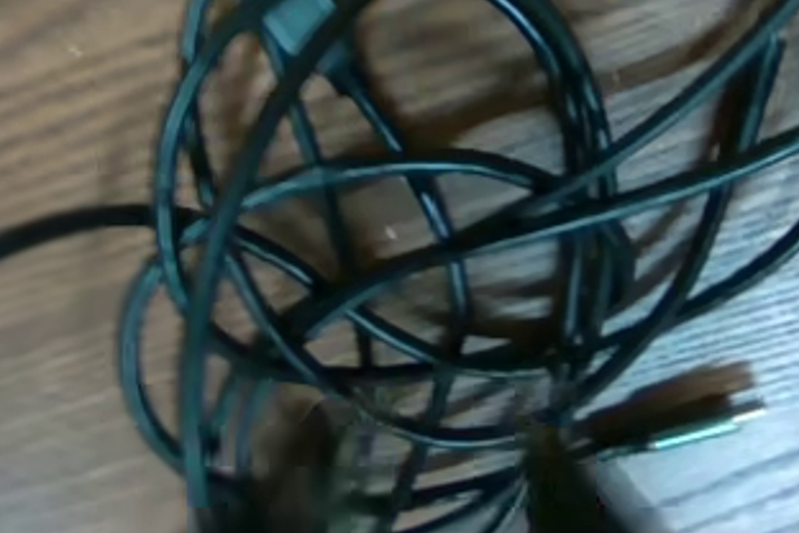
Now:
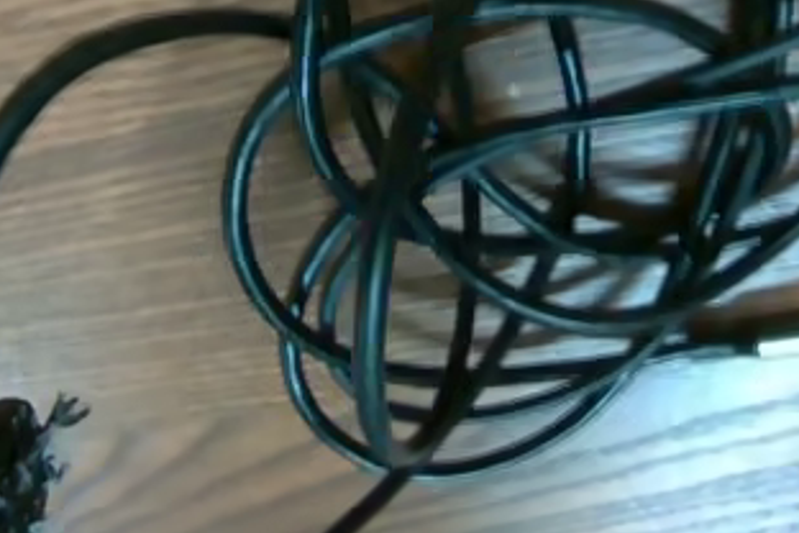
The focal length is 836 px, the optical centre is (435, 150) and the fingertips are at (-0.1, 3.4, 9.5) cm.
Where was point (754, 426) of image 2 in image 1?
[676, 518]
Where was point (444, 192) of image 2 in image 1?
[333, 334]
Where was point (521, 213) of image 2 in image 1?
[404, 345]
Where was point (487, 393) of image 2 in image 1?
[402, 518]
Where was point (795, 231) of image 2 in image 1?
[651, 334]
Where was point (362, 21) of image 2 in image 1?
[238, 192]
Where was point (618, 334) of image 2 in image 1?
[516, 446]
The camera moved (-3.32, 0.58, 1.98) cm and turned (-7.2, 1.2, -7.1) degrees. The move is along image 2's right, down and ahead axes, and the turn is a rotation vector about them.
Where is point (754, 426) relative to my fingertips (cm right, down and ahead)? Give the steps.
Match in image 1: (676, 518)
Lens distortion: small
Corrected for the turn = (676, 518) rotated by (7.2, -1.2, 7.1) degrees = (608, 421)
Shift in x = 608 − 754 = -146 px
Pixels from centre = 608 − 435 = 173 px
Depth = (focal length × move right − pixels from centre × move ahead) / shift = (836 × (-3.32) − 173 × 1.98) / (-146) = (-2775.52 − 342.54) / (-146) = -3118.06 / (-146) = 21.4 cm
Right of the camera = (x − centre x) × depth / focal length = (754 − 435) × 21.4 / 836 = 8.2 cm
Down from the camera = (y − centre y) × depth / focal length = (426 − 150) × 21.4 / 836 = 7.1 cm
From the fingertips = (right, down, depth) − fingertips = (8.2, 7.1, 21.4) − (-0.1, 3.4, 9.5) = (8.3, 3.7, 11.9) cm
Would the fingertips close on that exact spot? no
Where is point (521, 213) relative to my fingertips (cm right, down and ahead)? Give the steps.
Match in image 1: (404, 345)
Lens distortion: small
Corrected for the turn = (404, 345) rotated by (7.2, -1.2, 7.1) degrees = (370, 231)
Shift in x = 370 − 521 = -151 px
Pixels from centre = 370 − 435 = -65 px
Depth = (focal length × move right − pixels from centre × move ahead) / shift = (836 × (-3.32) − (-65) × 1.98) / (-151) = (-2775.52 − (-128.7)) / (-151) = -2646.82 / (-151) = 17.5 cm
Right of the camera = (x − centre x) × depth / focal length = (521 − 435) × 17.5 / 836 = 1.8 cm
Down from the camera = (y − centre y) × depth / focal length = (213 − 150) × 17.5 / 836 = 1.3 cm
From the fingertips = (right, down, depth) − fingertips = (1.8, 1.3, 17.5) − (-0.1, 3.4, 9.5) = (1.9, -2.1, 8.0) cm
Would the fingertips close on that exact spot? no
